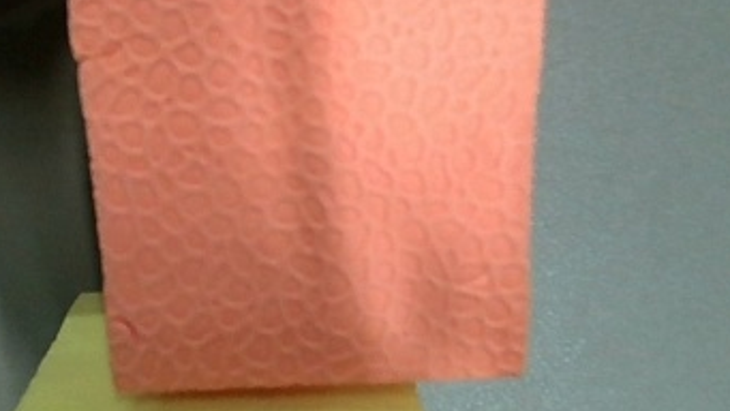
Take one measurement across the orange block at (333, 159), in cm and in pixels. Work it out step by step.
Actual size ≈ 5.8 cm
Edges: (92, 173), (530, 148)
Size in pixels = √((530 − 92)² + (173 − 148)²) = 439 px
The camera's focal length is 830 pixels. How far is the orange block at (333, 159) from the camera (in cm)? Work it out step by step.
Distance from the camera = focal length × actual size / size in pixels = 830 × 5.8 / 439 = 11.0 cm
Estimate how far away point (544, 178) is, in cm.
17.5
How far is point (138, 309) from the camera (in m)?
0.116
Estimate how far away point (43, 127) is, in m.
0.170
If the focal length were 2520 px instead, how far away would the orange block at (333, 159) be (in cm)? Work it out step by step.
Distance from the camera = focal length × actual size / size in pixels = 2520 × 5.8 / 439 = 33.3 cm
